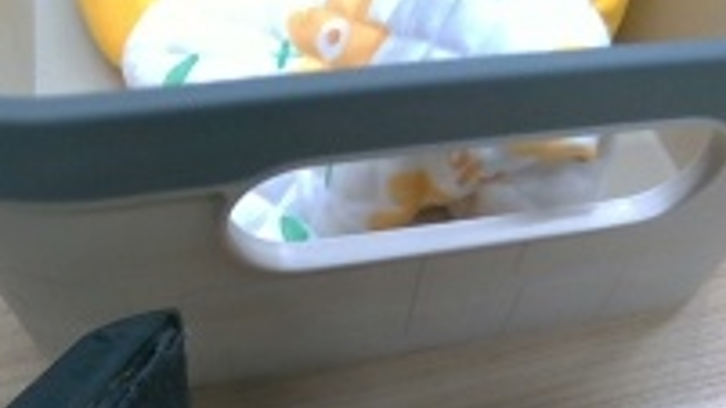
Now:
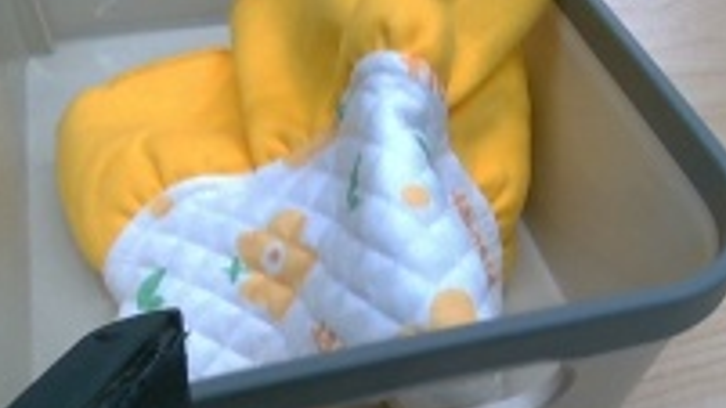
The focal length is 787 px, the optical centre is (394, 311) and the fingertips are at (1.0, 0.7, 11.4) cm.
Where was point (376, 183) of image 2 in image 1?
out of view
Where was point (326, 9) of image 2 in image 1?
out of view
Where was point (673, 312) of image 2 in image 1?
out of view
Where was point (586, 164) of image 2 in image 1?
out of view
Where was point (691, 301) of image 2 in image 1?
out of view
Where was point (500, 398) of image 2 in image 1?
[617, 197]
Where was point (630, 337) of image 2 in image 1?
out of view
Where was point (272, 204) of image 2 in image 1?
out of view
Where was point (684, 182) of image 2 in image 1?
out of view
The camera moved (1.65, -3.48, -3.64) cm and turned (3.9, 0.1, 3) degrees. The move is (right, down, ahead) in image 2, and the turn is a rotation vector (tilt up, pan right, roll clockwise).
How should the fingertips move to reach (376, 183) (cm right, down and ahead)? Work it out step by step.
In image 1: out of view, so can't triangulate
Depth ≈ 18.7 cm
Right of the camera = (x - centre x) × depth / focal length = (376 - 394) × 18.7 / 787 = -0.4 cm
Down from the camera = (y - centre y) × depth / focal length = (183 - 311) × 18.7 / 787 = -3.0 cm
Offset = (right, down, depth) - fingertips = (-0.4, -3.0, 18.7) - (1.0, 0.7, 11.4) = (-1.4, -3.7, 7.3) cm
Would the fingertips close on that exact spot? no
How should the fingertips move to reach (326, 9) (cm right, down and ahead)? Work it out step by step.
In image 1: out of view, so can't triangulate
Depth ≈ 22.6 cm
Right of the camera = (x - centre x) × depth / focal length = (326 - 394) × 22.6 / 787 = -2.0 cm
Down from the camera = (y - centre y) × depth / focal length = (9 - 311) × 22.6 / 787 = -8.7 cm
Offset = (right, down, depth) - fingertips = (-2.0, -8.7, 22.6) - (1.0, 0.7, 11.4) = (-3.0, -9.4, 11.2) cm
Would the fingertips close on that exact spot? no
